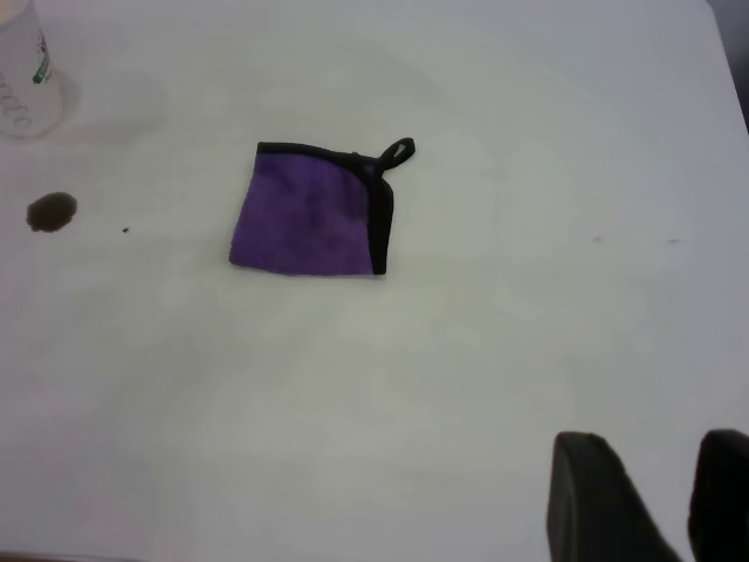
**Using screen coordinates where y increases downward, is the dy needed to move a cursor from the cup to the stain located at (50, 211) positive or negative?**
Positive

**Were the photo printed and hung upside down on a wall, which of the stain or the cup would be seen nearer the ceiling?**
The stain

